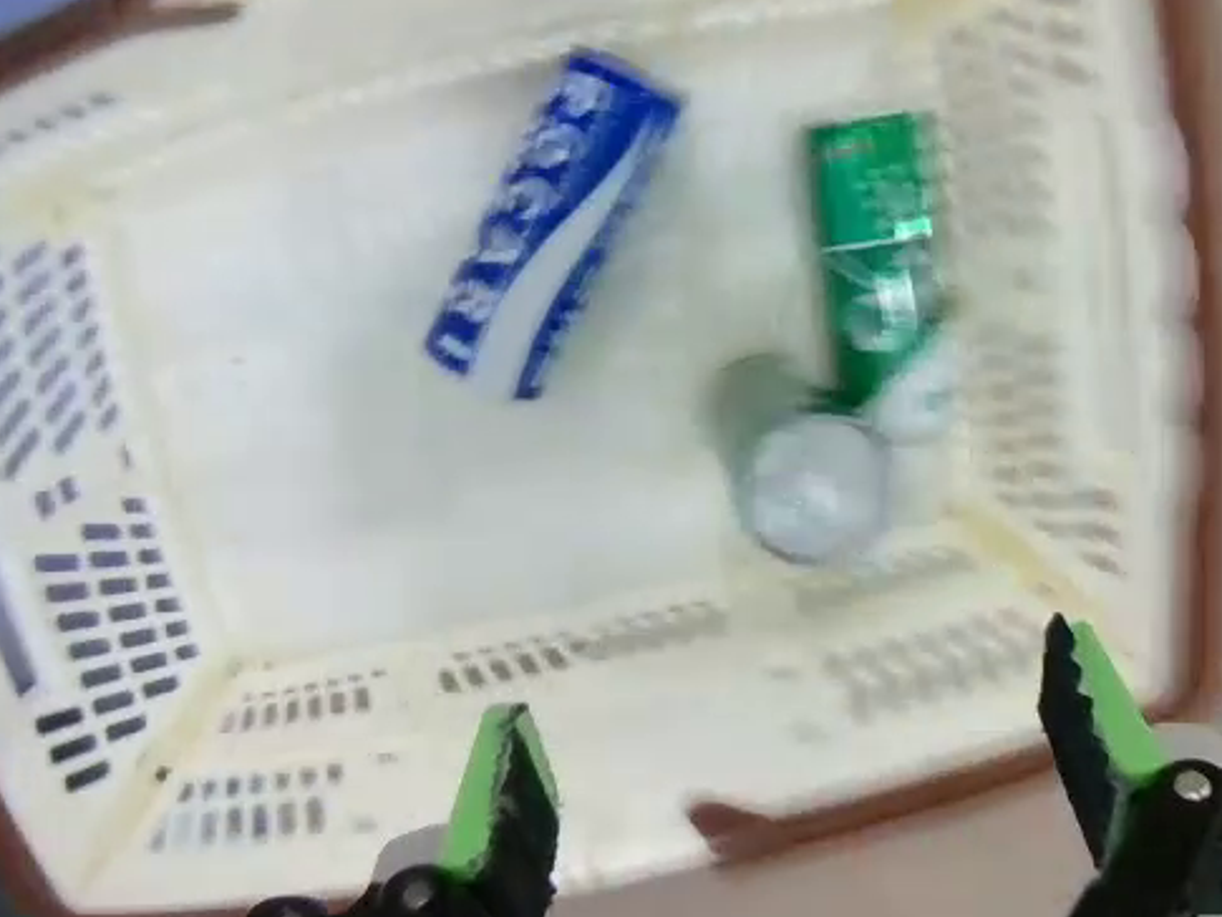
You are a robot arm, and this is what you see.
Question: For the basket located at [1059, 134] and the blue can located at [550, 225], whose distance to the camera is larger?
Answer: The blue can

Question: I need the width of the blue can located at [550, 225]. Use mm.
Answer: 48 millimeters

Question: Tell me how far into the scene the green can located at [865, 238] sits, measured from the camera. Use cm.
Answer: 34.1 centimeters

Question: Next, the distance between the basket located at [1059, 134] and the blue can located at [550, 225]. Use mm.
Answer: 179 millimeters

